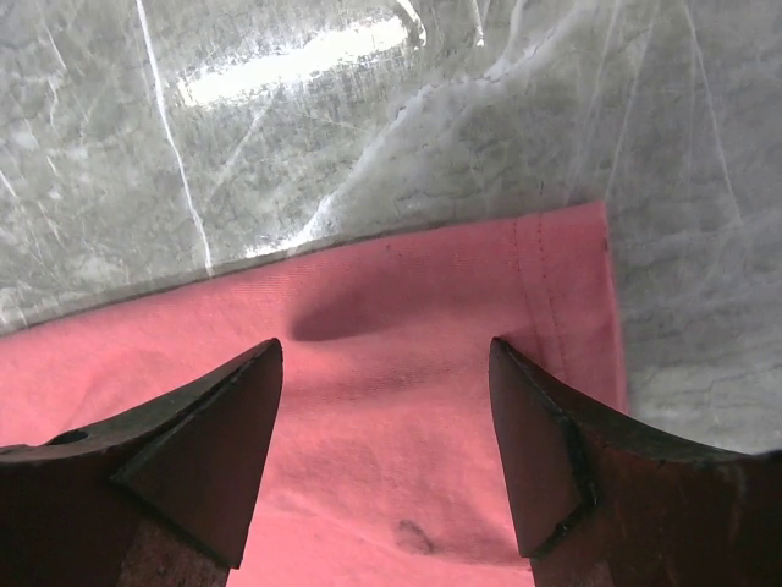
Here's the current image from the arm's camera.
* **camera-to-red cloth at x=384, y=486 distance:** 18.9 centimeters
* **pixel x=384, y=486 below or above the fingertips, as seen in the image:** below
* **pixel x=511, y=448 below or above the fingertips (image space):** below
